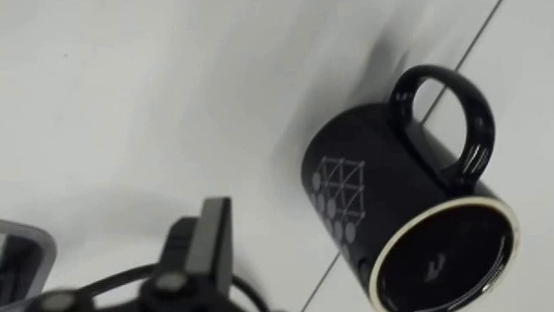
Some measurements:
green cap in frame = no
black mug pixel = (390,203)
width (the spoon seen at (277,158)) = not in frame
